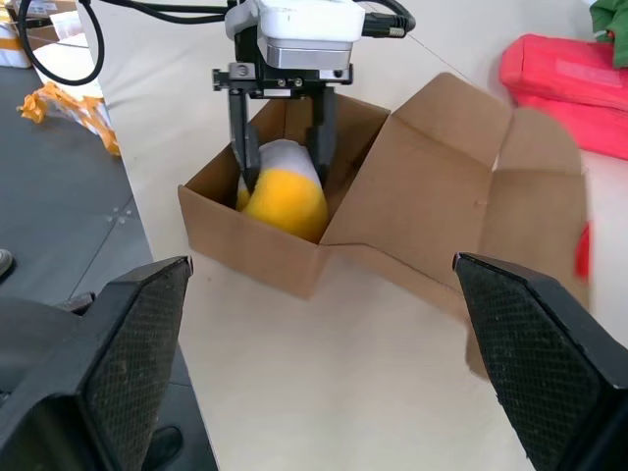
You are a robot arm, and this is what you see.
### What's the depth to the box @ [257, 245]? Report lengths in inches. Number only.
9.3

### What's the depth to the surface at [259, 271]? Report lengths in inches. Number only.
10.0

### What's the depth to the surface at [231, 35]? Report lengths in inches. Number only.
9.3

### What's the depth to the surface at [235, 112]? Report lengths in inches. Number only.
9.5

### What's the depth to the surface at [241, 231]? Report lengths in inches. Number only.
9.2

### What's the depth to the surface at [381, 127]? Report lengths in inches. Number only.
12.0

